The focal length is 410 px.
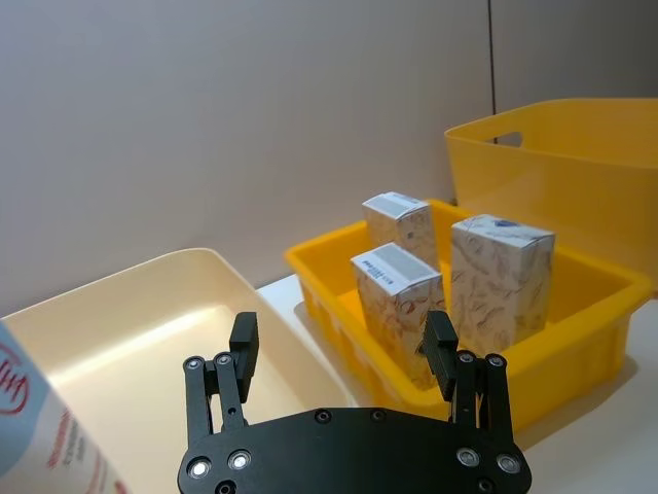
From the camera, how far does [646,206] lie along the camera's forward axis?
302 millimetres

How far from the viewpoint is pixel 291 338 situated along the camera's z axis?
27.1cm

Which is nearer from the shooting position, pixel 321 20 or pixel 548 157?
pixel 548 157

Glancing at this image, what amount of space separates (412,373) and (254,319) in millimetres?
135

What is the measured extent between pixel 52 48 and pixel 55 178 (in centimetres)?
11.3

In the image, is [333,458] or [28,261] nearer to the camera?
[333,458]

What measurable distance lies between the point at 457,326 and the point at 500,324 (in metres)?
0.05

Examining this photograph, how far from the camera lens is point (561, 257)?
298mm

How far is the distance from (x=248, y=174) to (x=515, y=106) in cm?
41.6

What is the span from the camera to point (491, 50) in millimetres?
550

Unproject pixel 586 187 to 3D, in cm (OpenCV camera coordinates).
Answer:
(21.9, -5.2, 34.0)

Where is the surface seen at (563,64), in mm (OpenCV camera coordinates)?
(361, -282, 613)

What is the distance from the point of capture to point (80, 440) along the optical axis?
8.25 inches

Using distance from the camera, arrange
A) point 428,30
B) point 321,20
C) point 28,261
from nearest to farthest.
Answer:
1. point 28,261
2. point 321,20
3. point 428,30

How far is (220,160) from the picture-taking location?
1.437 ft

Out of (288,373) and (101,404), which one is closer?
(288,373)

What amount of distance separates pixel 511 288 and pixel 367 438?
178mm

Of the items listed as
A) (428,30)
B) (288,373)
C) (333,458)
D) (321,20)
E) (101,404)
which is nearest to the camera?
(333,458)

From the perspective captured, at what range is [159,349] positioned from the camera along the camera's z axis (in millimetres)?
419

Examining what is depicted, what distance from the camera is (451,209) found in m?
0.41

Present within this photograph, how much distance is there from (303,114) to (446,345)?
36.3cm

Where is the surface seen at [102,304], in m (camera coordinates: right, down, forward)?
(-0.235, 0.057, 0.417)

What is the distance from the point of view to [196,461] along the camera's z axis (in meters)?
0.12
